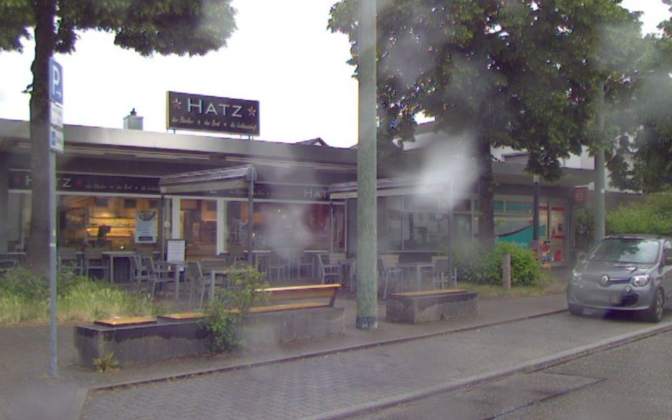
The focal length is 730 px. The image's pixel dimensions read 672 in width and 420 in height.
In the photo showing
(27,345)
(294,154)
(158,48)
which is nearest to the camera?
(27,345)

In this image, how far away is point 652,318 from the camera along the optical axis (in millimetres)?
13114

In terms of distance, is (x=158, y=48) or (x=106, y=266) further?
(x=106, y=266)

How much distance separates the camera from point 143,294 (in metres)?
14.7

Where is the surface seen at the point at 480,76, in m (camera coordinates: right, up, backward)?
(3.70, 3.28, -18.85)

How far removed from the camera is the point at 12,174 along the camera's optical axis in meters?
18.8

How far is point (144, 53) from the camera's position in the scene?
16520mm

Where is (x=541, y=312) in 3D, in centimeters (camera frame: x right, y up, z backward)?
(376, -181, -1350)

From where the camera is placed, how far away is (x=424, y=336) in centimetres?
1060

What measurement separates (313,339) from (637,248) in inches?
302

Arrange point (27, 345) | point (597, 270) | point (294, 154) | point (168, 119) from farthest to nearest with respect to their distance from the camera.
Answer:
point (294, 154) > point (168, 119) > point (597, 270) > point (27, 345)

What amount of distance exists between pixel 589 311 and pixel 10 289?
1053cm

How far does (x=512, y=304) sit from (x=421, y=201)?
15236 mm

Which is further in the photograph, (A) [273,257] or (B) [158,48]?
(A) [273,257]

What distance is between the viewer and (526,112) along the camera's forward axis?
1952cm

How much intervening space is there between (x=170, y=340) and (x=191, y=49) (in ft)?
21.1

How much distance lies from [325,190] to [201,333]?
11251mm

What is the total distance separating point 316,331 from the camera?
1041cm

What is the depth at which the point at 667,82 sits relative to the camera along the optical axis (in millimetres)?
23258

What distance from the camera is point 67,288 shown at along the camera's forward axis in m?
13.0

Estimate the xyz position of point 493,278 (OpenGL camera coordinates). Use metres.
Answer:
(4.10, -1.71, -19.16)

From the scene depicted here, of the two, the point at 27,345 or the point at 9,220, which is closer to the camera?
the point at 27,345

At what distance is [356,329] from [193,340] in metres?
2.95
